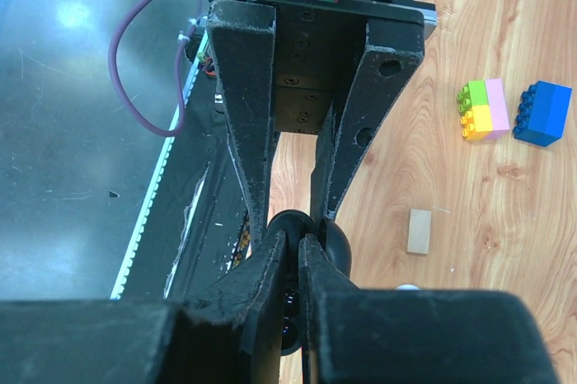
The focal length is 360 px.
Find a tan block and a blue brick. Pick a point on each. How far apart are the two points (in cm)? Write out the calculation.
Tan block: pixel (419, 231), depth ≈ 40.4 cm
Blue brick: pixel (541, 112), depth ≈ 40.3 cm
Difference across the image ≈ 19.7 cm
Depth difference = 40.4 - 40.3 = 0.1 cm
Straight-line distance = sqrt(difference across the image^2 + depth difference^2) = sqrt(19.7^2 + 0.1^2) = 19.7 cm
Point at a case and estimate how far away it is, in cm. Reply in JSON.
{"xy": [340, 244], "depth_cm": 14.9}
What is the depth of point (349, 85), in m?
0.13
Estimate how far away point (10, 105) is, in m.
0.48
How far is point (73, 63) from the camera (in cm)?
48.4
